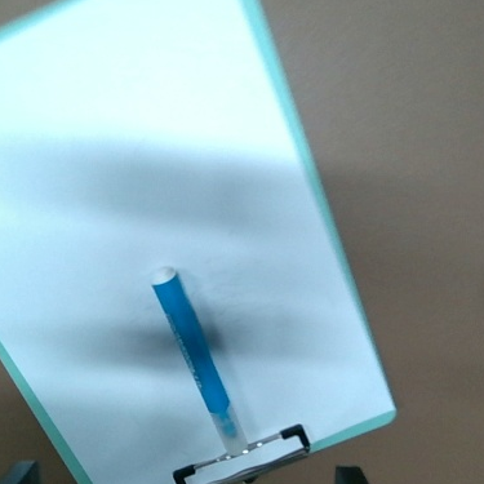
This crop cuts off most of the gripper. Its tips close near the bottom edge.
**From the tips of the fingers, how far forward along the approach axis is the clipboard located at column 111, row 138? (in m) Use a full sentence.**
Moving straight along its axis, the tool tip reaches the level of the clipboard located at column 111, row 138 after 0.129 m.

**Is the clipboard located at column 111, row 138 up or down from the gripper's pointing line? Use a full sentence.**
In the gripper's frame, pointing straight at the clipboard located at column 111, row 138 requires the gripper to move up.

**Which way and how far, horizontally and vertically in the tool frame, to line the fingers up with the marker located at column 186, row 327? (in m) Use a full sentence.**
Aligning the claw with the marker located at column 186, row 327 in the gripper's own frame takes 0.011 m left and 0.025 m up.

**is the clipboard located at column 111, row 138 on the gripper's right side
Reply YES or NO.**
NO.

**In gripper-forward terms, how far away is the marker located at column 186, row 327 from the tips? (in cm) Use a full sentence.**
The marker located at column 186, row 327 lies ahead of the gripper tips, along the gripper axis, by 14.2 cm.

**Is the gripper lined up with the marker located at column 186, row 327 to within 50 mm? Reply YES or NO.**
YES.

